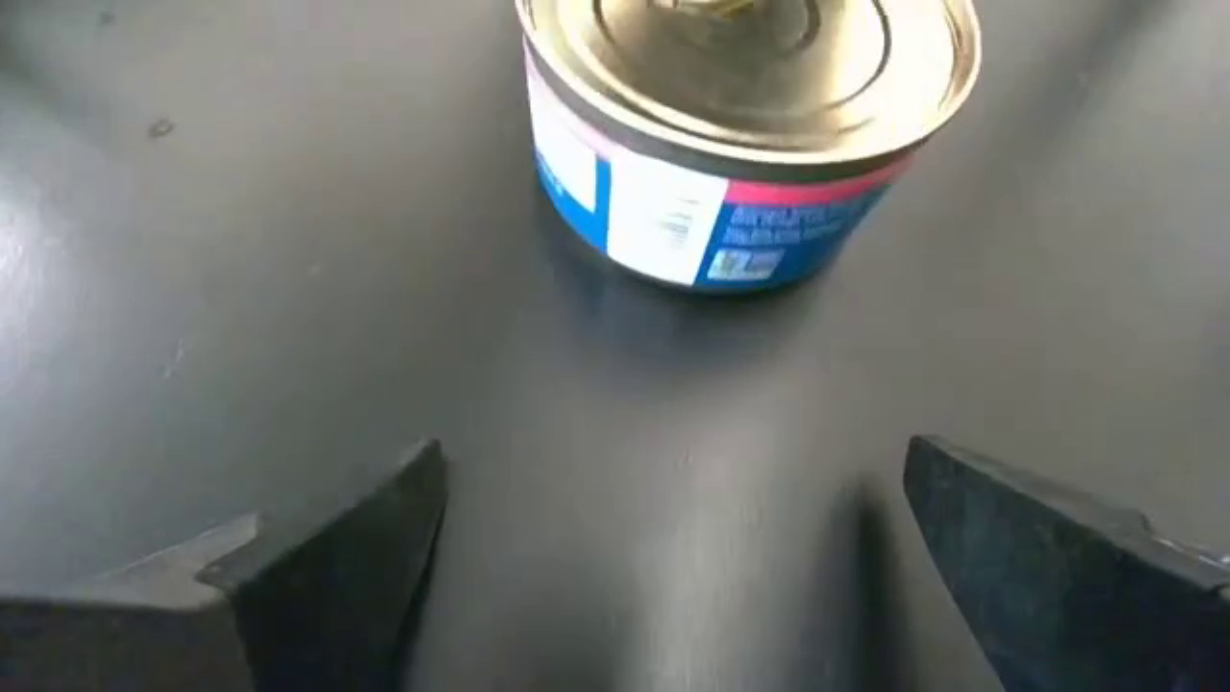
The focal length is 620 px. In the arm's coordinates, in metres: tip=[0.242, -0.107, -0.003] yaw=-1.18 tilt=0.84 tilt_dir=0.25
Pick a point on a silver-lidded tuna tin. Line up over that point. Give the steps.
Silver-lidded tuna tin: pixel (737, 114)
Spot straight below the gripper: (668, 474)
Gap right in the picture ~ 0.003 m
Gap up in the picture ~ 0.044 m
Picture right, in the arm's axes = (cos(yaw), sin(yaw)) = (cos(-1.18), sin(-1.18)) = (0.381, -0.925)
Picture up, in the arm's axes = (-sin(yaw), cos(yaw)) = (0.925, 0.381)
Move = gap right * picture right + gap up * picture up = 0.003 * (0.381, -0.925) + 0.044 * (0.925, 0.381) = (0.042, 0.014) m
New position = tip + move = (0.242, -0.107) + (0.042, 0.014) = (0.284, -0.093) m
Distance to move = sqrt(0.042**2 + 0.014**2) = 0.044 m
Lined up before the move (within 0.02 m)? 0.044 >= 0.02, so no
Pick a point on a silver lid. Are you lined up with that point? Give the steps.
Silver lid: pixel (783, 79)
Spot straight below the gripper: (668, 474)
Gap right in the picture ~ 0.012 m
Gap up in the picture ~ 0.052 m
Picture right, in the arm's axes = (cos(yaw), sin(yaw)) = (cos(-1.18), sin(-1.18)) = (0.381, -0.925)
Picture up, in the arm's axes = (-sin(yaw), cos(yaw)) = (0.925, 0.381)
Move = gap right * picture right + gap up * picture up = 0.012 * (0.381, -0.925) + 0.052 * (0.925, 0.381) = (0.053, 0.009) m
New position = tip + move = (0.242, -0.107) + (0.053, 0.009) = (0.295, -0.098) m
Distance to move = sqrt(0.053**2 + 0.009**2) = 0.054 m
Lined up (within 0.02 m)? 0.054 >= 0.02, so no
